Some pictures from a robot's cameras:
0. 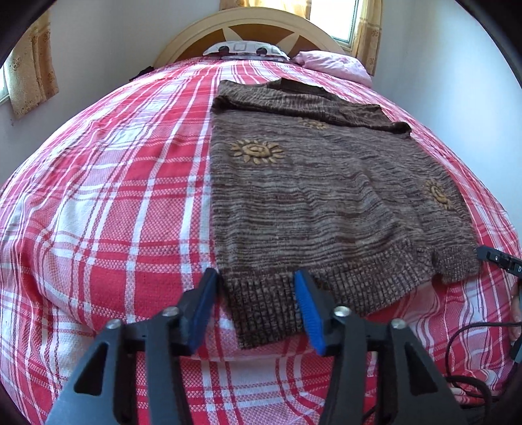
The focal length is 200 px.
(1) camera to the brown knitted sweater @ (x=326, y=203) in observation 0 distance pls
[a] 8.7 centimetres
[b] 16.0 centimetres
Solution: b
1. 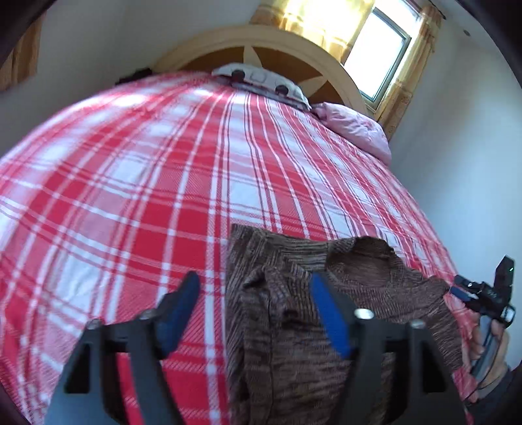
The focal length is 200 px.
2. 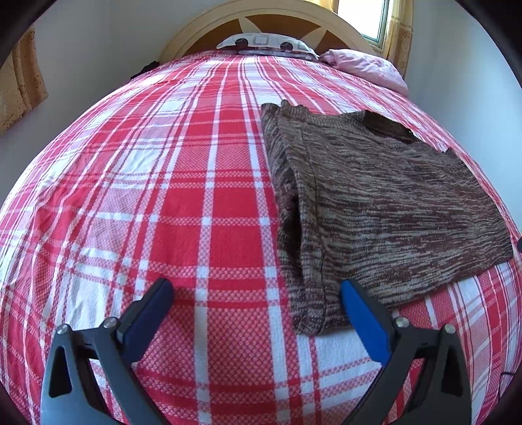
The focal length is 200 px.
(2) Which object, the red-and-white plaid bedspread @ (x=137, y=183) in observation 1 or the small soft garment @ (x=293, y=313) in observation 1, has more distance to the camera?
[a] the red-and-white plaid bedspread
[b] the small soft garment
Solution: a
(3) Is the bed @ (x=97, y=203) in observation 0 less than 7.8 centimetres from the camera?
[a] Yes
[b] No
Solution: b
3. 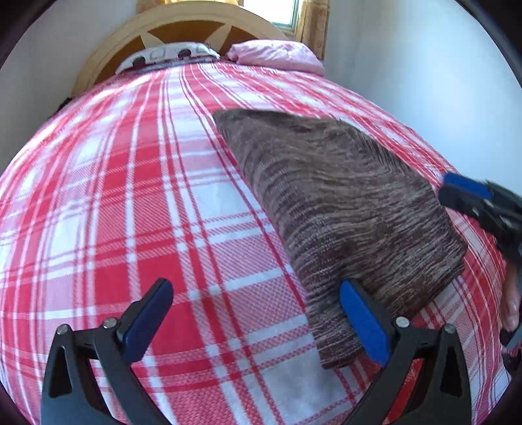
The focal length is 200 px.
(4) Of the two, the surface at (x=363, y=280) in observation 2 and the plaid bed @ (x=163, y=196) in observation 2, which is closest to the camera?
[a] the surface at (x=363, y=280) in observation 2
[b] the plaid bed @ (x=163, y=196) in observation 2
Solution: a
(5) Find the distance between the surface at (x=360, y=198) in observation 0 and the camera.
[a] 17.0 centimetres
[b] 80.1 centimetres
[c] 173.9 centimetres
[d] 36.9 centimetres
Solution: a
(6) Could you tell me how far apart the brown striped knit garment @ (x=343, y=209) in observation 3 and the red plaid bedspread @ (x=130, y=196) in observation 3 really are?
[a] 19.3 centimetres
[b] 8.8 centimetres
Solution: a
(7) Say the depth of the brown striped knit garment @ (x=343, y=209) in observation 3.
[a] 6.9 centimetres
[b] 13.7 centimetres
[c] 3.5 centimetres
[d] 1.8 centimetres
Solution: b
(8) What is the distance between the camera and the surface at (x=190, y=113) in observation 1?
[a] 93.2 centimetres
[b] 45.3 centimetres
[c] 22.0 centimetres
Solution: b
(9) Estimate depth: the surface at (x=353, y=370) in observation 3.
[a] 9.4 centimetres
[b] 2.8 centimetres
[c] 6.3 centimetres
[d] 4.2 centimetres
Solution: a
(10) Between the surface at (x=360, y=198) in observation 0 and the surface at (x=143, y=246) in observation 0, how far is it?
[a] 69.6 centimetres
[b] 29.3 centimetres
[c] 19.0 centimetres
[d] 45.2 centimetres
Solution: c
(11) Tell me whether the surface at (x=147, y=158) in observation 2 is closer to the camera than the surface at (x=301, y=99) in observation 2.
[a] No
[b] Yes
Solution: b
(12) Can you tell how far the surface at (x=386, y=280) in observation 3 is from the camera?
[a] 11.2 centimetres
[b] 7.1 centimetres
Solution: a
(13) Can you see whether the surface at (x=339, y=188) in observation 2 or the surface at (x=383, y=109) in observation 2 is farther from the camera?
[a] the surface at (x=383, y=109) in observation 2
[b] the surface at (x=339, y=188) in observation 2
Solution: a
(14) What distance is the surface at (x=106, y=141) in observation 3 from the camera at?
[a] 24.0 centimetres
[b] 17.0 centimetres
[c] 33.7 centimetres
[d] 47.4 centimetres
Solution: a
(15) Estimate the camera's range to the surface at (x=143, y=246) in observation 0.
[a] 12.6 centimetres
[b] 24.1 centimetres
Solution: a
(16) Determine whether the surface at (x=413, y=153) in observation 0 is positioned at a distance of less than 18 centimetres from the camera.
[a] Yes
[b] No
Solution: b
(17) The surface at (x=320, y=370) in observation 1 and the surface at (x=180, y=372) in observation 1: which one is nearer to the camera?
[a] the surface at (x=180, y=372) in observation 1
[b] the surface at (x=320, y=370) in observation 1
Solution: a
